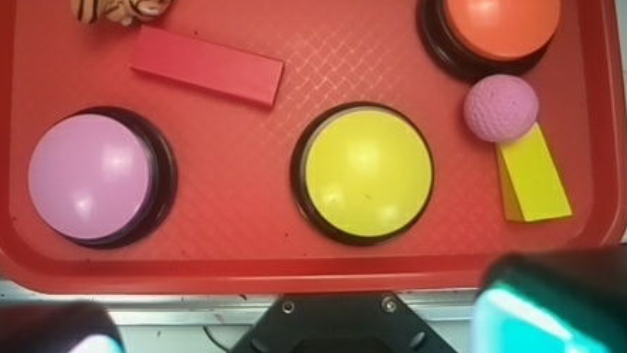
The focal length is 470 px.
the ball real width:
42 millimetres
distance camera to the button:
256 millimetres
